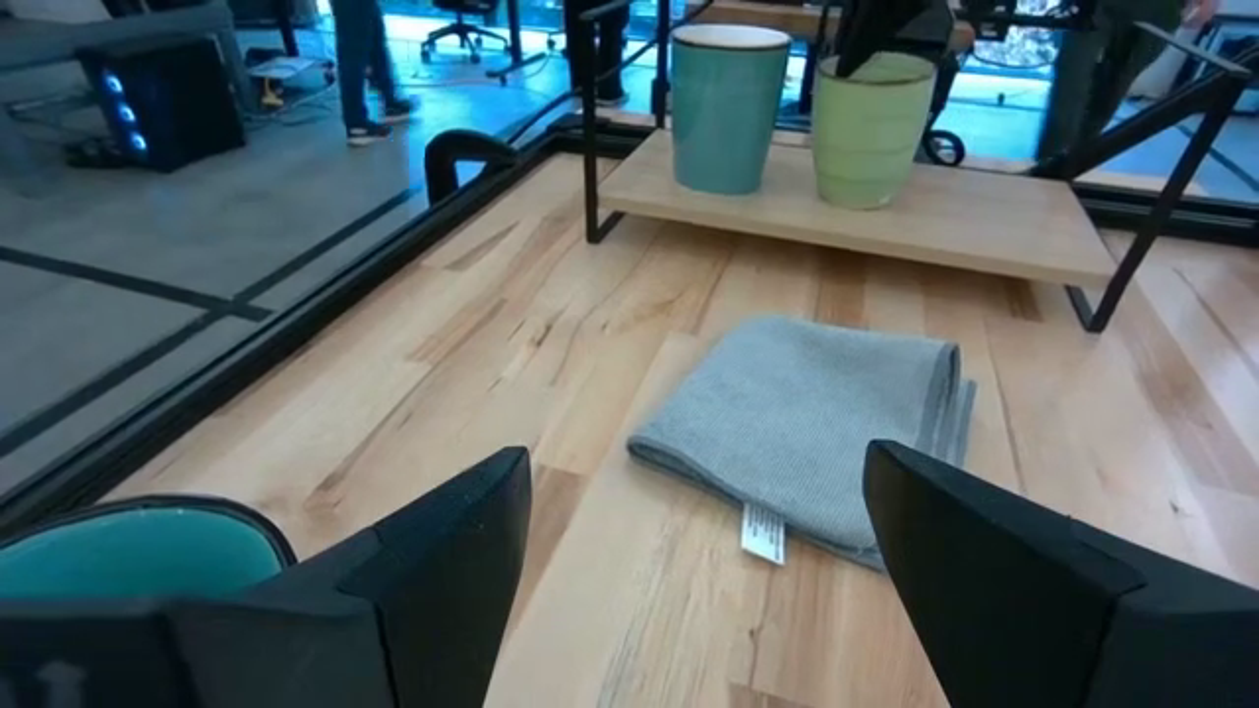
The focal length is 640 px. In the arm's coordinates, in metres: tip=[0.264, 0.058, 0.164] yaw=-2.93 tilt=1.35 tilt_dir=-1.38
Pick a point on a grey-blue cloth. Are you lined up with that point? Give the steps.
Grey-blue cloth: pixel (801, 390)
Spot straight below the gripper: below the image
Error right in the image ≈ 0.094 m
Error up in the image ≈ 0.224 m
Image right, in the arm's axes = (cos(yaw), sin(yaw)) = (cos(-2.93), sin(-2.93)) = (-0.978, -0.210)
Image up, in the arm's axes = (-sin(yaw), cos(yaw)) = (0.210, -0.978)
Move = error right * image right + error up * image up = 0.094 * (-0.978, -0.210) + 0.224 * (0.210, -0.978) = (-0.045, -0.239) m
Goal = tip + move = (0.264, 0.058) + (-0.045, -0.239) = (0.219, -0.181) m
Distance to move = sqrt((-0.045)^2 + (-0.239)^2) = 0.243 m
Lined up (within 0.02 m)? 0.243 >= 0.02, so no
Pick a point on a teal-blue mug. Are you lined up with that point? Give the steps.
Teal-blue mug: pixel (728, 56)
Spot straight below the gripper: below the image
Error right in the image ≈ 0.057 m
Error up in the image ≈ 0.428 m
Image right, in the arm's axes = (cos(yaw), sin(yaw)) = (cos(-2.93), sin(-2.93)) = (-0.978, -0.210)
Image up, in the arm's axes = (-sin(yaw), cos(yaw)) = (0.210, -0.978)
Move = error right * image right + error up * image up = 0.057 * (-0.978, -0.210) + 0.428 * (0.210, -0.978) = (0.034, -0.431) m
Goal = tip + move = (0.264, 0.058) + (0.034, -0.431) = (0.298, -0.373) m
Distance to move = sqrt(0.034^2 + (-0.431)^2) = 0.432 m
Lined up (within 0.02 m)? 0.432 >= 0.02, so no
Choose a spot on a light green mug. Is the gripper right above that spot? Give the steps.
Light green mug: pixel (872, 107)
Spot straight below the gripper: below the image
Error right in the image ≈ 0.165 m
Error up in the image ≈ 0.412 m
Image right, in the arm's axes = (cos(yaw), sin(yaw)) = (cos(-2.93), sin(-2.93)) = (-0.978, -0.210)
Image up, in the arm's axes = (-sin(yaw), cos(yaw)) = (0.210, -0.978)
Move = error right * image right + error up * image up = 0.165 * (-0.978, -0.210) + 0.412 * (0.210, -0.978) = (-0.075, -0.438) m
Goal = tip + move = (0.264, 0.058) + (-0.075, -0.438) = (0.189, -0.380) m
Distance to move = sqrt((-0.075)^2 + (-0.438)^2) = 0.444 m
Lined up (within 0.02 m)? 0.444 >= 0.02, so no
